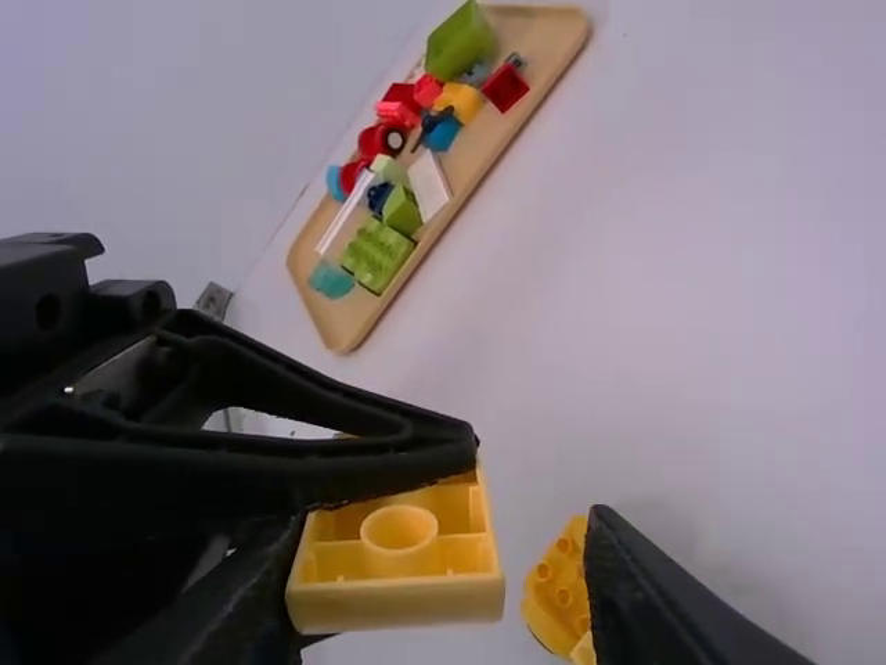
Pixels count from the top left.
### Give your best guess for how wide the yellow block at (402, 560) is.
Maybe 3.2 centimeters.

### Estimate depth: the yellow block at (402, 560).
Maybe 8.3 centimeters.

